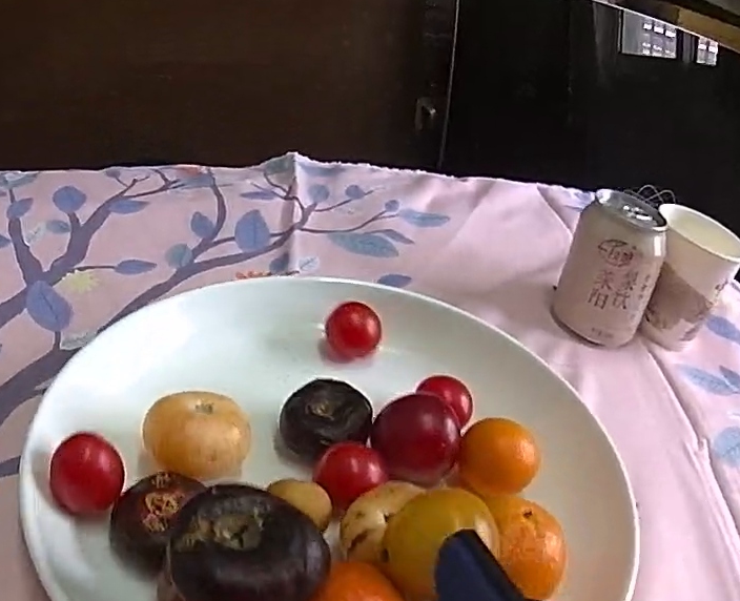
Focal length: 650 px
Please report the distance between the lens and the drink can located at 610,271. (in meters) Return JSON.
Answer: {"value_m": 0.397}
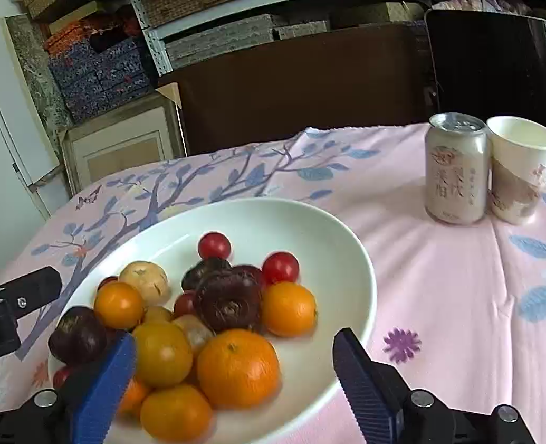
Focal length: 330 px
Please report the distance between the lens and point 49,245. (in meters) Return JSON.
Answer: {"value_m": 0.430}
